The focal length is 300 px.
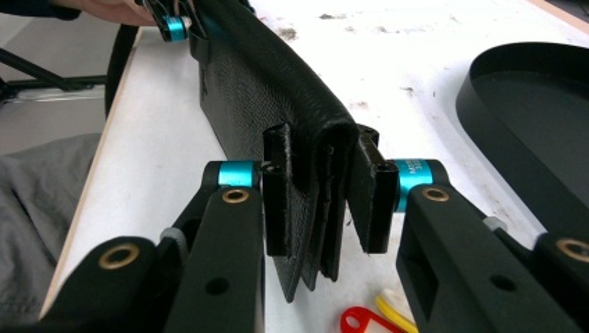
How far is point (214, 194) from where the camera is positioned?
75 millimetres

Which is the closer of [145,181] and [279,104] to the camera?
[279,104]

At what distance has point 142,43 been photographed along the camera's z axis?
33.3 centimetres

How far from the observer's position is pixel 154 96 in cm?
26.8

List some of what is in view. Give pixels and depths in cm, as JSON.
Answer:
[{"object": "wallet", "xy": [257, 77], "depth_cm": 12.9}, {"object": "tray", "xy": [527, 97], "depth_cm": 26.2}]

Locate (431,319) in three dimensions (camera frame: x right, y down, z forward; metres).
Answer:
(0.030, 0.034, 0.066)

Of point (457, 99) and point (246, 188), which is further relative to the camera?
point (457, 99)

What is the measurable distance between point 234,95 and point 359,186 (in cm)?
10.6

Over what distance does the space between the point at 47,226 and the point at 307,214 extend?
0.288 meters

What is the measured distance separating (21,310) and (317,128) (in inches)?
11.65

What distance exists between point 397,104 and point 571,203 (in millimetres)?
136

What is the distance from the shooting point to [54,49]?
5.298 feet

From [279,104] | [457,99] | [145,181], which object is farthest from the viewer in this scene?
[457,99]

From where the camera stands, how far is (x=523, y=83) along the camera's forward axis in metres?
0.275

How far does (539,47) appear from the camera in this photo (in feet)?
0.877

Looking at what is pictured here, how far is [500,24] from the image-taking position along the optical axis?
364 millimetres

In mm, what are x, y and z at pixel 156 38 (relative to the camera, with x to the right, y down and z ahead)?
(-157, -145, 341)

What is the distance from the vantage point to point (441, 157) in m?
0.218
